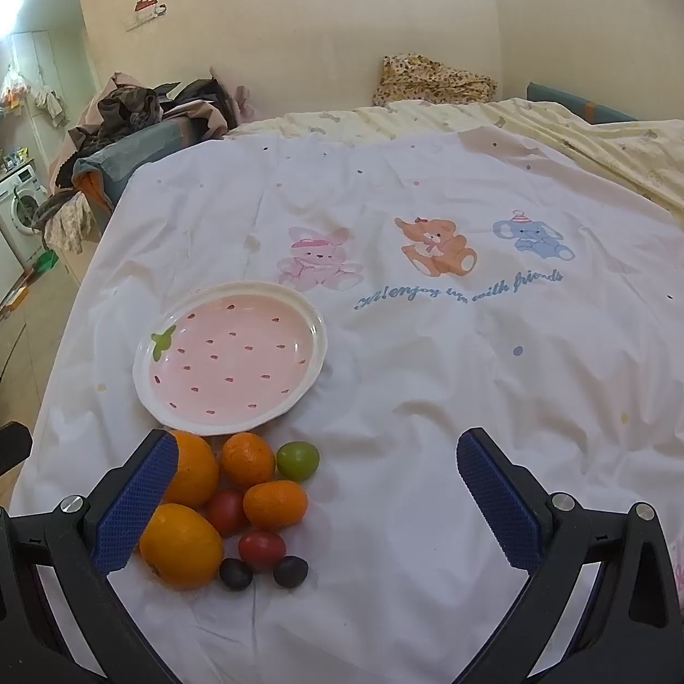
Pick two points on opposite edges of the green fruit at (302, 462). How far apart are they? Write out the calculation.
True span: about 3.2 cm
Edges: (275, 462), (319, 462)
Span in pixels = 319 - 275 = 44 px
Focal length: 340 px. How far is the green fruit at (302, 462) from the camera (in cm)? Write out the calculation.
Depth = focal length * true span / span in pixels = 340 * 3.2 / 44 = 24.7 cm
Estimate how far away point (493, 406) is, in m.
0.258
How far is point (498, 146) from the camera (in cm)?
64.3
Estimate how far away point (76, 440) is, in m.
0.256
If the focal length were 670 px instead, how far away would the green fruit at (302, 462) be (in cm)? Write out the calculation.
Depth = focal length * true span / span in pixels = 670 * 3.2 / 44 = 48.7 cm
